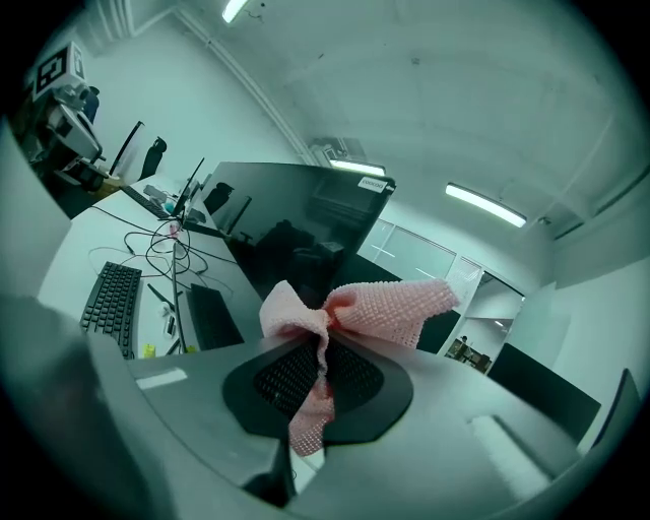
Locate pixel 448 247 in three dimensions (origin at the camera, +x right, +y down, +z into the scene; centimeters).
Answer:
(201.3, -13.2, 212.9)

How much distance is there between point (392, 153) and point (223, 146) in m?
3.30

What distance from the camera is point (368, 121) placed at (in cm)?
216.6

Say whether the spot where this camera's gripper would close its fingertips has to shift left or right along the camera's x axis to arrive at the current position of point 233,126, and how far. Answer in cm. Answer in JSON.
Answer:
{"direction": "left", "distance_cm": 173.1}

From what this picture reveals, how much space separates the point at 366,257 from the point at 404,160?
2135 millimetres

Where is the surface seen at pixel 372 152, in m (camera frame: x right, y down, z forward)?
(1.028, -2.277, 2.960)

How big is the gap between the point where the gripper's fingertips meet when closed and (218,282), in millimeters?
731

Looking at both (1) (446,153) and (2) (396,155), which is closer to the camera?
(1) (446,153)

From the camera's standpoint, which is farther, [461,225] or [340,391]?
[461,225]

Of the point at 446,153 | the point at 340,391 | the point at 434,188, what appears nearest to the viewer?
the point at 340,391

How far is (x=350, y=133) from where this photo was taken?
266.4cm

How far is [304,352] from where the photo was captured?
7.8cm

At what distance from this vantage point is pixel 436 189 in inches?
96.69

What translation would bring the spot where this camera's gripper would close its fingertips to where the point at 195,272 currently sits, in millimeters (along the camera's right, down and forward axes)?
(-579, 25, 459)

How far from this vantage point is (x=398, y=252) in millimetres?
2493

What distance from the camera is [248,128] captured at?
2306mm

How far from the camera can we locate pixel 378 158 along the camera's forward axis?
9.937ft

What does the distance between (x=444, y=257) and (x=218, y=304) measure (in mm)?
2836

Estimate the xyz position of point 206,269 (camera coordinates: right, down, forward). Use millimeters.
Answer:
(-597, 72, 654)

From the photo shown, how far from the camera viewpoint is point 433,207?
2.41m

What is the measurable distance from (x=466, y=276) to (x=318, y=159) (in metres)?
3.86

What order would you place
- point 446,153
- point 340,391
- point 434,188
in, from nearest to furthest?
point 340,391 → point 446,153 → point 434,188

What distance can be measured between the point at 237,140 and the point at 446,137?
11.751ft

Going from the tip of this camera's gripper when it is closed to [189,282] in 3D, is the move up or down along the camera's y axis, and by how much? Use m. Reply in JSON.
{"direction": "down", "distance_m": 0.056}

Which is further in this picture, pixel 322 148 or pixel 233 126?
pixel 322 148

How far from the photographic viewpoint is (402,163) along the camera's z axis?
2.70 metres

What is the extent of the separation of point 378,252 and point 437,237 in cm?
106.0
